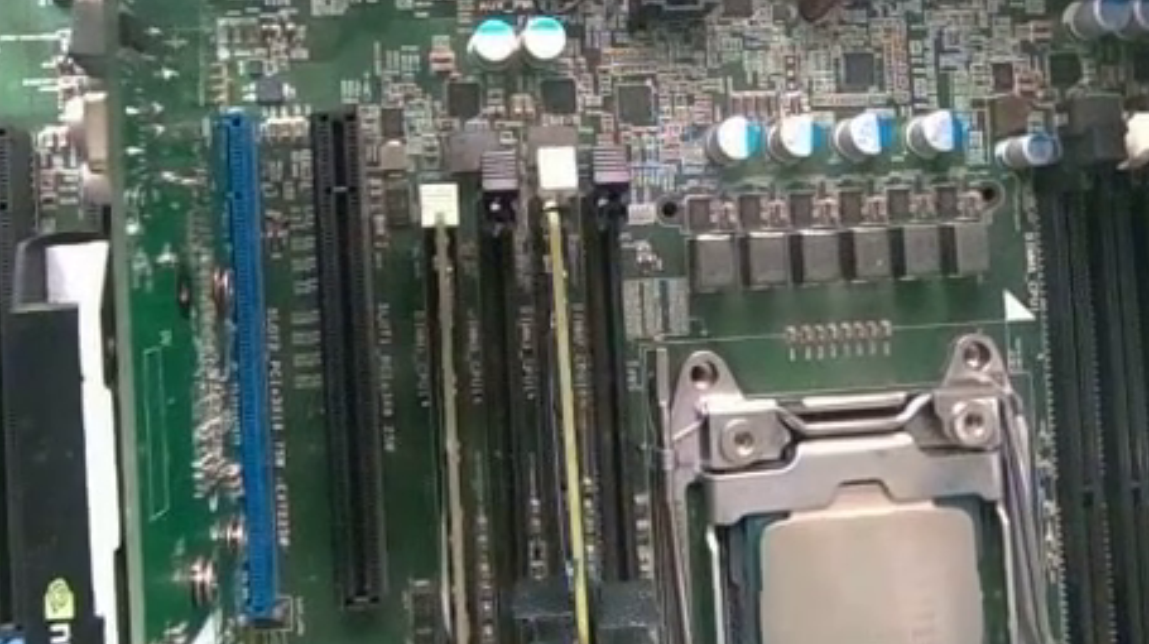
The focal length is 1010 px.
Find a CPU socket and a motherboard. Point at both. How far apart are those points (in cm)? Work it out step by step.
CPU socket: pixel (862, 569), depth ≈ 19.0 cm
Motherboard: pixel (319, 51), depth ≈ 19.1 cm
Offset in the image plane ≈ 14.3 cm
Depth offset = 19.1 - 19.0 = 0.1 cm
Total distance = √(offset in the image plane² + depth offset²) = √(14.3² + 0.1²) = 14.3 cm
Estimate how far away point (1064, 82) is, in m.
0.204
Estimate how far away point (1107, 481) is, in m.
0.202
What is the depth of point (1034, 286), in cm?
20.2
